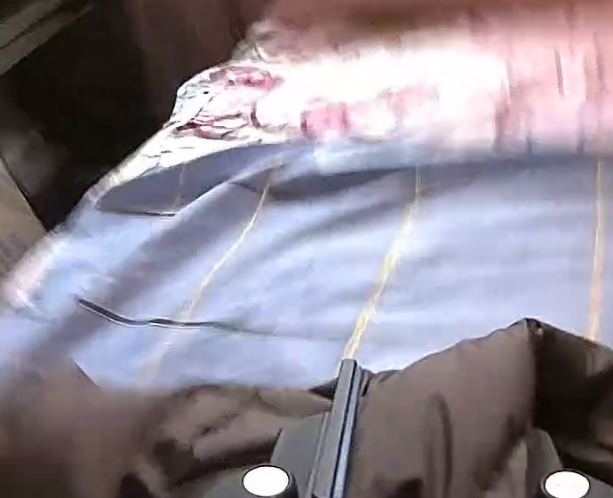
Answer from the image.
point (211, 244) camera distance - 0.494m
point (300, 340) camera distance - 0.380m
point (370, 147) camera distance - 0.528m
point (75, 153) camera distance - 1.643m
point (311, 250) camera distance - 0.447m
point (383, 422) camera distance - 0.102m
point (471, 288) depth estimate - 0.362m
